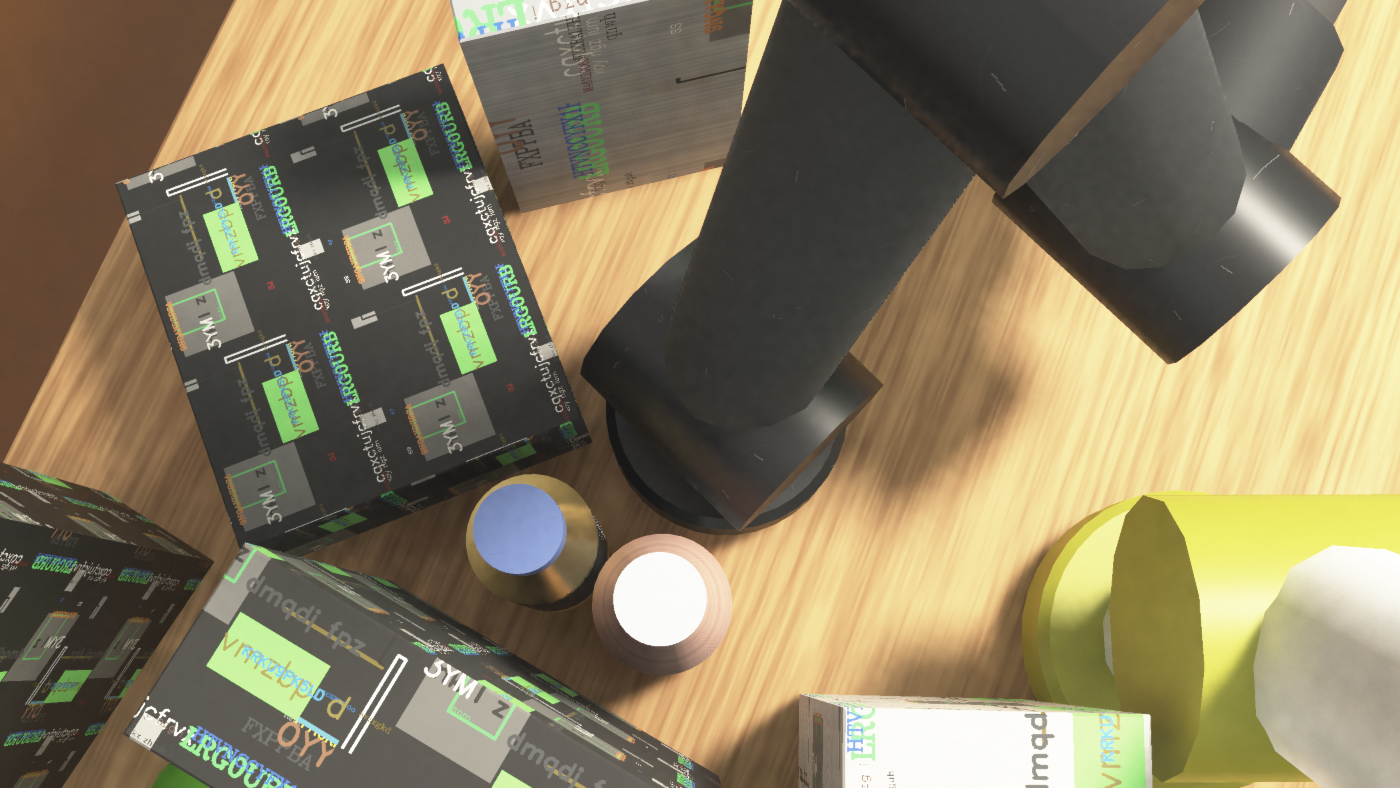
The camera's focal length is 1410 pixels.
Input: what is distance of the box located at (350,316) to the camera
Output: I'd estimate 551 mm.
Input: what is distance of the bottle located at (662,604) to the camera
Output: I'd estimate 452 mm.
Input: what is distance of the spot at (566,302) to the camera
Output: I'd estimate 617 mm.
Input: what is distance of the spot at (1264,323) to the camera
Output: I'd estimate 619 mm.
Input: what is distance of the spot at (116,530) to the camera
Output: I'd estimate 515 mm.
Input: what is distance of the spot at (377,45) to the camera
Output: I'd estimate 639 mm.
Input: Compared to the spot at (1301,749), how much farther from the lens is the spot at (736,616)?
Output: Looks like 209 mm.
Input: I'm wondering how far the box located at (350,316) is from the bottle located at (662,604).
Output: Just about 187 mm.
